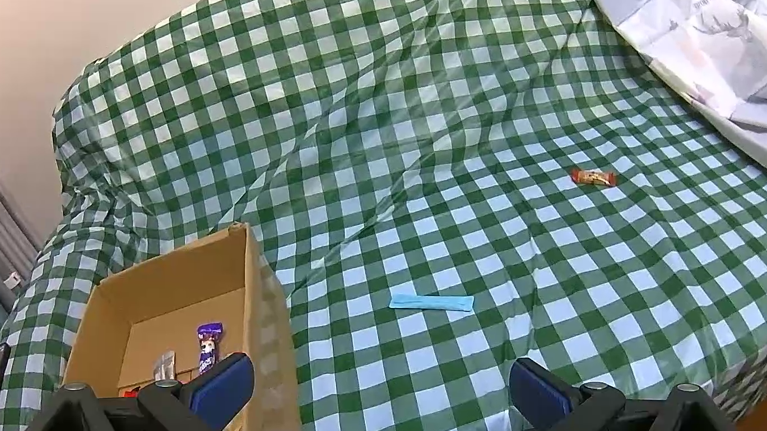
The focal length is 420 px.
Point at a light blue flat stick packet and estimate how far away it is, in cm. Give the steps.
Location: (431, 301)
Opposite edges: (390, 301), (473, 304)
Apparent size = √((473 − 390)² + (304 − 301)²) = 83 px
Real size ≈ 10.8 cm
Distance from the camera = focal length × real size / apparent size = 420 × 10.8 / 83 = 54.7 cm
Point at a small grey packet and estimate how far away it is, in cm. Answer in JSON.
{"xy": [164, 364], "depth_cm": 50.7}
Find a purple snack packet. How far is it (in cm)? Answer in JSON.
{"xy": [207, 348], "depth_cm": 49.0}
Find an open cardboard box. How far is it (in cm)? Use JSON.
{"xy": [162, 300], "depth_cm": 58.5}
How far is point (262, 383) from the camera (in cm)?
38.3
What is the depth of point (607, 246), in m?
0.503
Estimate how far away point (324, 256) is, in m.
0.642
